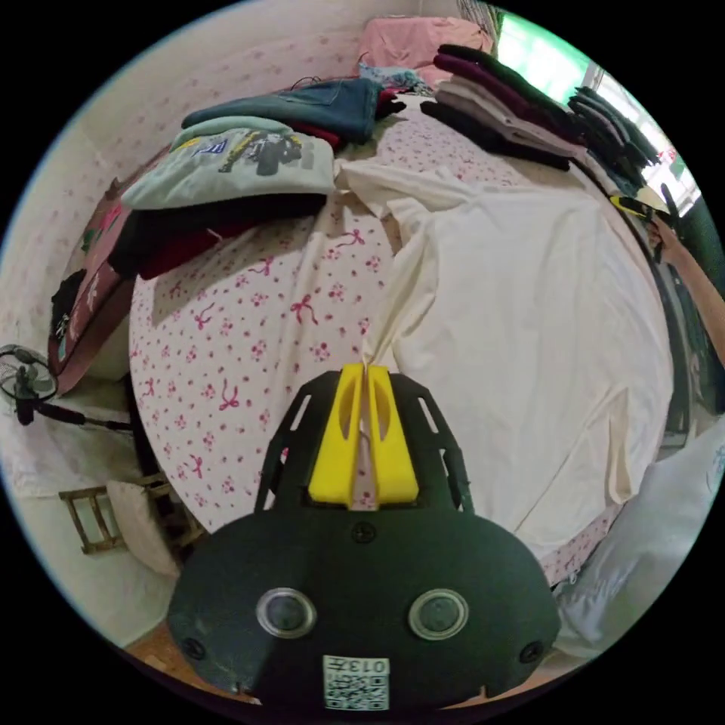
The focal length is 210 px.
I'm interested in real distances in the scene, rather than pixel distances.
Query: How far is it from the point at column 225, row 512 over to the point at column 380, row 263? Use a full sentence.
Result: The distance from the point at column 225, row 512 to the point at column 380, row 263 is 27.4 cm.
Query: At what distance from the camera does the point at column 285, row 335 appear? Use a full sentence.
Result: From the lens, the point at column 285, row 335 is about 16.5 cm away.
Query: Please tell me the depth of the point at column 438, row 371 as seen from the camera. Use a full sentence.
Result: The point at column 438, row 371 has a depth from the camera of 15.8 cm.
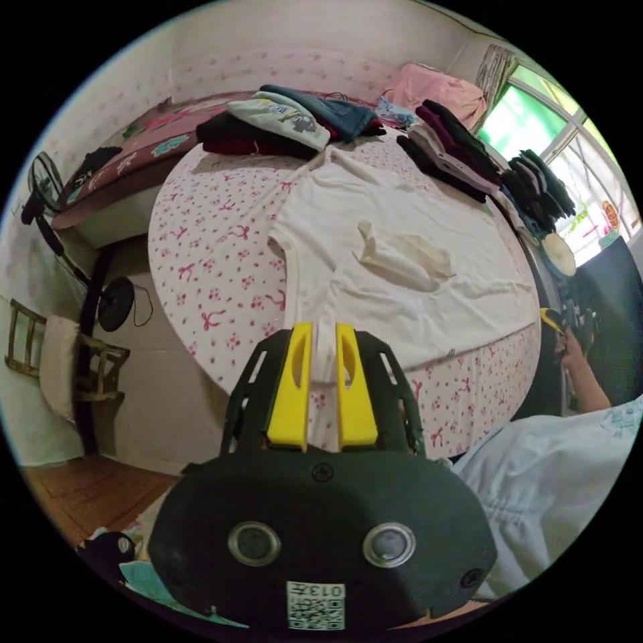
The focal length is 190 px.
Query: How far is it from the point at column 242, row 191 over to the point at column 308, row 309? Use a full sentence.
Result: The distance from the point at column 242, row 191 to the point at column 308, row 309 is 23.5 cm.
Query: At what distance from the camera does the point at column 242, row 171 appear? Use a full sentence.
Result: From the lens, the point at column 242, row 171 is about 26.1 cm away.
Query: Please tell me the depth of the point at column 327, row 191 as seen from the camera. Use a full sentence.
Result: The point at column 327, row 191 has a depth from the camera of 27.6 cm.
